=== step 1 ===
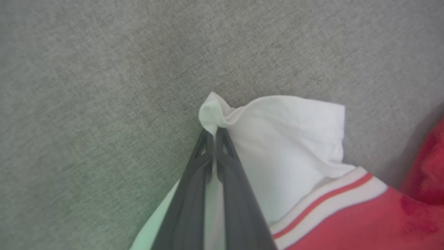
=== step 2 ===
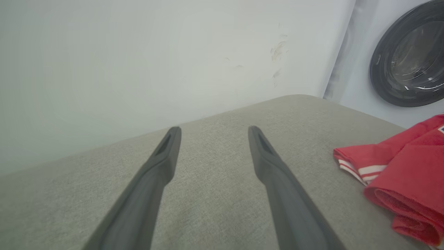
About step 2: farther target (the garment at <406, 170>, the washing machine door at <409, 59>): the washing machine door
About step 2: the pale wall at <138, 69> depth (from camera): 41.0 cm
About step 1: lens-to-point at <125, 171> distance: 8.2 cm
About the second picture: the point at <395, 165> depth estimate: 19.6 cm
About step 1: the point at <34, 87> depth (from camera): 7.5 cm
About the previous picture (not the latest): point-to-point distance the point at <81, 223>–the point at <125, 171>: 3.7 cm
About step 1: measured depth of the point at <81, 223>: 8.3 cm
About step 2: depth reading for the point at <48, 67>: 31.6 cm
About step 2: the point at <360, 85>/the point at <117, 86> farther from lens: the point at <360, 85>
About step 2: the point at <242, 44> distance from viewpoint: 54.8 cm
